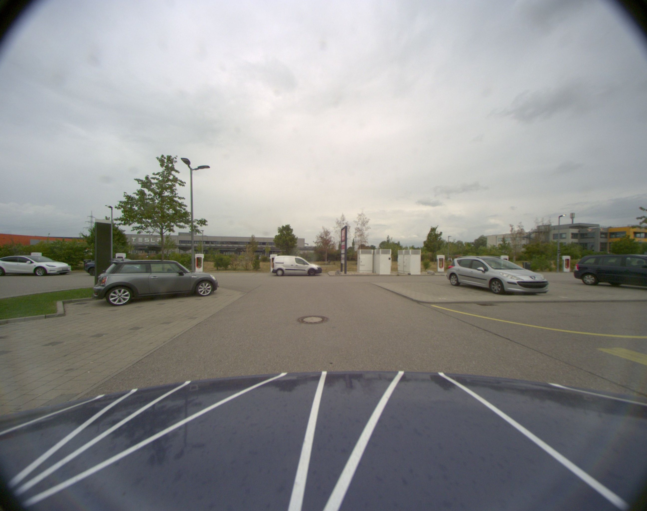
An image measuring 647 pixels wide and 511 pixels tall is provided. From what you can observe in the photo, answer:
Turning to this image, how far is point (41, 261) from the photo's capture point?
1966cm

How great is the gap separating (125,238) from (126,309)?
87.1ft

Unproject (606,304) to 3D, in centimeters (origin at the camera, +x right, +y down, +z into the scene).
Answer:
(940, 154, 757)

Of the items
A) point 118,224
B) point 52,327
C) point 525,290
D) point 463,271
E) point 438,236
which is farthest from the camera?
point 438,236

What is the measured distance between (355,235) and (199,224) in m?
31.8

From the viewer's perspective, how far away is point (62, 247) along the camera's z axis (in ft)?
74.9

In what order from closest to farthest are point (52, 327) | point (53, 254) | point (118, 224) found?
point (52, 327) < point (118, 224) < point (53, 254)

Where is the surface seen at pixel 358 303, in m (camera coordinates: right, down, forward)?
(1.19, 1.59, 7.95)

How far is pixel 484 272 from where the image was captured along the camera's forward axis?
969 cm

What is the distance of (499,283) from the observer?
901 cm

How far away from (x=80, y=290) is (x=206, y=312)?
8.70m

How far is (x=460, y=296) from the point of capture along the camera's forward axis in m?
9.31

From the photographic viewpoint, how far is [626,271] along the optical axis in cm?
1063

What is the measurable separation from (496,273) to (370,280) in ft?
26.1

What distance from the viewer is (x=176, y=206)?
10.7 meters

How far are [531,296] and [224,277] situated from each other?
1859 cm

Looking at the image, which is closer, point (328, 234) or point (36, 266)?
point (36, 266)

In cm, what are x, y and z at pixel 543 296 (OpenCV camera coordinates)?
(785, 139, 816)

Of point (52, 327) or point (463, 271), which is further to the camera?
point (463, 271)

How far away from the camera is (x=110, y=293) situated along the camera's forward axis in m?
6.94

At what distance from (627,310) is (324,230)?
110ft

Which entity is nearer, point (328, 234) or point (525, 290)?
point (525, 290)

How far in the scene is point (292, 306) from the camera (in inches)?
300
